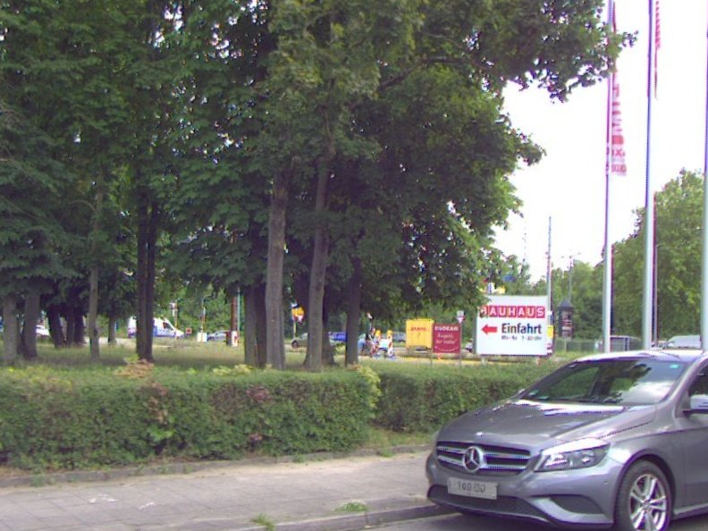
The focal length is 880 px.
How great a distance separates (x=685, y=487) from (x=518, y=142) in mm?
14783

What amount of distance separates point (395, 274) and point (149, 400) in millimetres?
18288

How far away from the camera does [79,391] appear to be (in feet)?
26.8

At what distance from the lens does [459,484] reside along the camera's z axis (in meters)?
6.95

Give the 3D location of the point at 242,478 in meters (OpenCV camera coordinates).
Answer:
(-1.09, 2.01, 8.51)

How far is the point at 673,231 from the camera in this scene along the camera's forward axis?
80.6 meters

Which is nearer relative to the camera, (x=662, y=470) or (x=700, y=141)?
(x=662, y=470)

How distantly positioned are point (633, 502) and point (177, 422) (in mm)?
4375

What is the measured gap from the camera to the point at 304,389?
397 inches

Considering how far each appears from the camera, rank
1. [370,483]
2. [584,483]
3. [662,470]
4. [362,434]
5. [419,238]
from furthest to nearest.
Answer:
1. [419,238]
2. [362,434]
3. [370,483]
4. [662,470]
5. [584,483]

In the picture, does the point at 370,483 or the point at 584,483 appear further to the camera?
the point at 370,483

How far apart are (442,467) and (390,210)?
62.0 feet

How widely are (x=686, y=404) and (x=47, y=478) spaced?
5.46 meters

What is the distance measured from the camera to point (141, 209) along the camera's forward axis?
34.9 m

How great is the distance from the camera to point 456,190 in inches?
841

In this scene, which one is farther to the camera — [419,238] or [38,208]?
[419,238]

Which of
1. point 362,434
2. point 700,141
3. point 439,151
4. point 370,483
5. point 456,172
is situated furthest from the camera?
point 439,151

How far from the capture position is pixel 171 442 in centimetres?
909

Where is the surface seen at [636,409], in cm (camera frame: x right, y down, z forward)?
(213, 108, 723)

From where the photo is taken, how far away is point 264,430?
975cm

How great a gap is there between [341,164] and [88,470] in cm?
1890

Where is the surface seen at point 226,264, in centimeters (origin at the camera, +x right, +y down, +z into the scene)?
(-373, -5, 2534)

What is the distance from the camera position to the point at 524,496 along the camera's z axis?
6742mm
